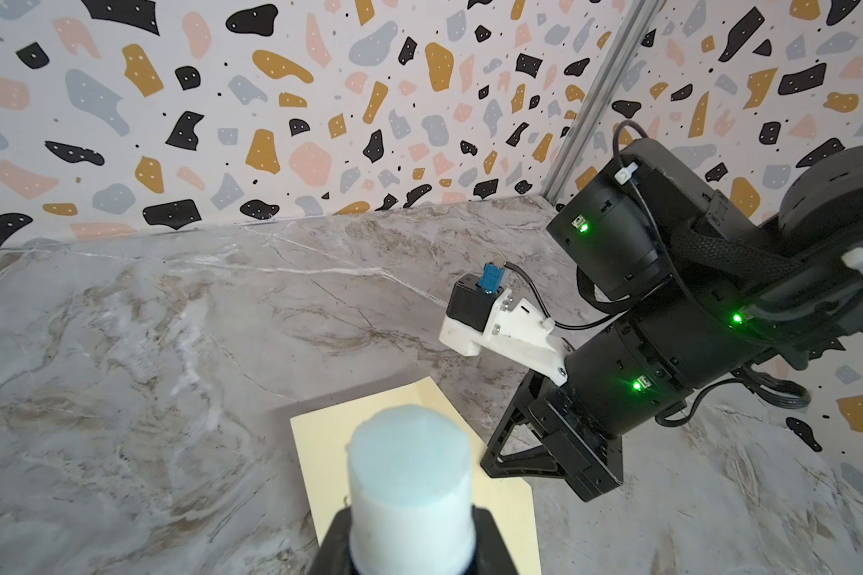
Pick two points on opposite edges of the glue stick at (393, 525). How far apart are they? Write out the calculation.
Actual size ~ 2.2 cm
Opposite edges: (351, 526), (473, 524)
Apparent size = sqrt((473 - 351)**2 + (526 - 524)**2) = 122 px
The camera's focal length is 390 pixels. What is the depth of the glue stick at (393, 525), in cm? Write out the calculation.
Depth = focal length * actual size / apparent size = 390 * 2.2 / 122 = 7.0 cm
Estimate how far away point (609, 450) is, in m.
0.24
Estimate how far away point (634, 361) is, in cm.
22.4
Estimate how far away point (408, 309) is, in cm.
47.1
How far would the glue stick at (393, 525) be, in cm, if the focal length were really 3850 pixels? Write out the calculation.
Depth = focal length * actual size / apparent size = 3850 * 2.2 / 122 = 69.4 cm
